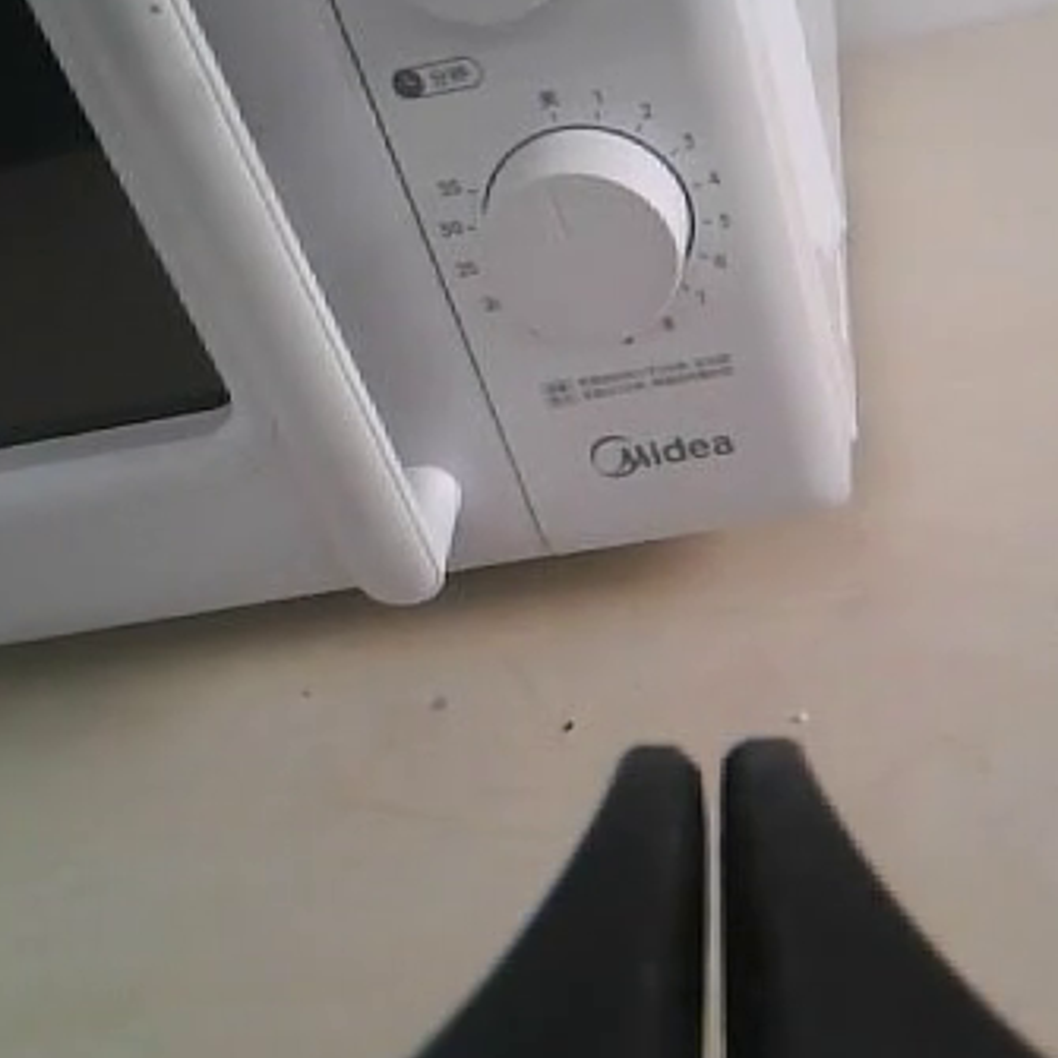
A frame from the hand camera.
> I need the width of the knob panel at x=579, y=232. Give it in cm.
4.4 cm
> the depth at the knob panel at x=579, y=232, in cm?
32.9 cm
